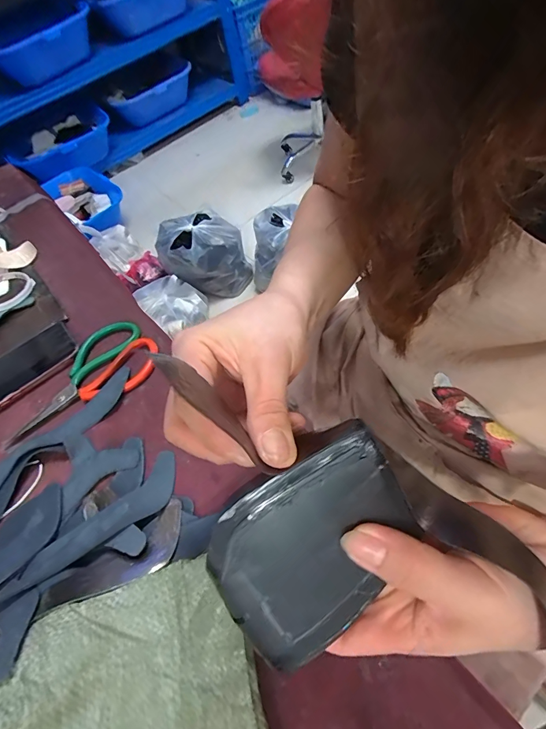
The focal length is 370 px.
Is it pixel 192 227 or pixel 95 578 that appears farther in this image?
pixel 192 227

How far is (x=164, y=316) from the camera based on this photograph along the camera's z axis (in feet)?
4.08

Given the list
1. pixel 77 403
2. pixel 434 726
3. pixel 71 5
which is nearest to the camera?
pixel 434 726

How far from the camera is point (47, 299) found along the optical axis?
0.54m

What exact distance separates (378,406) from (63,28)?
7.169ft

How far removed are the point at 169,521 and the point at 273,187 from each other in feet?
6.58

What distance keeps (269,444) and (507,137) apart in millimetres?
157

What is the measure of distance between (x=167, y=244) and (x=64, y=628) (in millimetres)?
1185

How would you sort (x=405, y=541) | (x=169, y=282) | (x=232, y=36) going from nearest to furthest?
(x=405, y=541)
(x=169, y=282)
(x=232, y=36)

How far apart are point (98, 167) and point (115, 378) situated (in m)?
1.91

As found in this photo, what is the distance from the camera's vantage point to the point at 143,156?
207.4 cm

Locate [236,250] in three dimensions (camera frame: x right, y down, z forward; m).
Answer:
(-0.129, -0.402, 1.320)

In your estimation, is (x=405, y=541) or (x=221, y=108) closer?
(x=405, y=541)

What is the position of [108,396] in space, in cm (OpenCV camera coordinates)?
(-18.9, 3.7, 43.1)

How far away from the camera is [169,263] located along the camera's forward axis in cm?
131.1

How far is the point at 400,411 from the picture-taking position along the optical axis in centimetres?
34.1

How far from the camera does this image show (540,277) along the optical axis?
0.539 ft

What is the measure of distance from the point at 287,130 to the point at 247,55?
585mm

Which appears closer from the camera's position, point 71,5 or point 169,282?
point 169,282

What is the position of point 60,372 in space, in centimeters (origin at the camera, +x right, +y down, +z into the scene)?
(-26.5, 1.0, 46.7)

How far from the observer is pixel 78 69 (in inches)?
69.64

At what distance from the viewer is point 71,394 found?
44.2 cm

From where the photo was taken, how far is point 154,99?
200.7 centimetres
